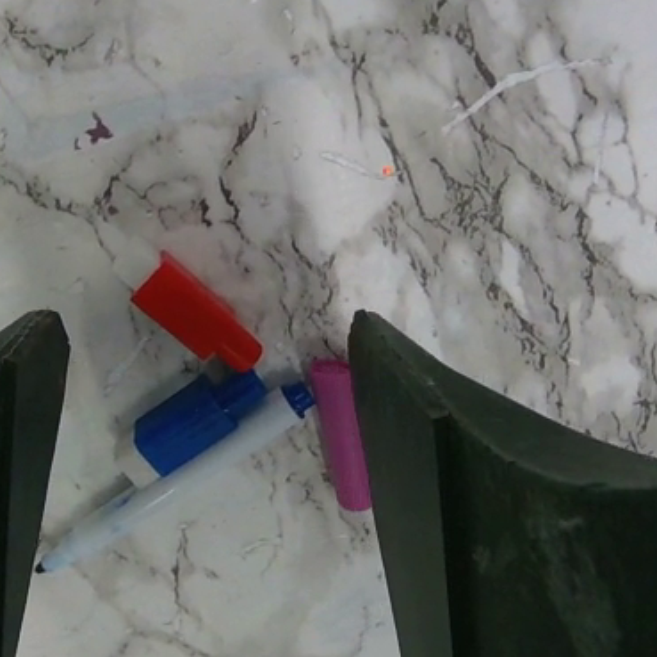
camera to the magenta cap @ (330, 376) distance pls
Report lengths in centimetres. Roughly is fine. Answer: 17
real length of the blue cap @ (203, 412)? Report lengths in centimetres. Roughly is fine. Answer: 3
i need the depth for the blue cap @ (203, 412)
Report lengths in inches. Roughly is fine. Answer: 7
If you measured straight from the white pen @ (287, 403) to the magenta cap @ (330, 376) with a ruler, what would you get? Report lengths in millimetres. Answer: 13
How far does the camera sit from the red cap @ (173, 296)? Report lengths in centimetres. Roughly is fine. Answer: 16
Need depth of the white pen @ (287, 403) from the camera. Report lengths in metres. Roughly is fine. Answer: 0.17
